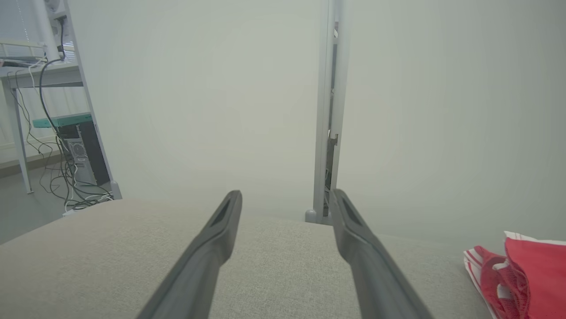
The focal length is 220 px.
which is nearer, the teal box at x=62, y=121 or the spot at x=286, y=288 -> The spot at x=286, y=288.
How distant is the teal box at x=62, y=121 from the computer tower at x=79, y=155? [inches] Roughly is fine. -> 9 inches.
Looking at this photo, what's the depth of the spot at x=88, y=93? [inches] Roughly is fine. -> 34 inches.
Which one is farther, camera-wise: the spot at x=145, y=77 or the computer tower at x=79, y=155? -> The computer tower at x=79, y=155.
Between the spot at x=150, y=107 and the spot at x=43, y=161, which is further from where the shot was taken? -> The spot at x=43, y=161.
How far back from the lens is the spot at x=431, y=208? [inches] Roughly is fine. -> 24 inches.
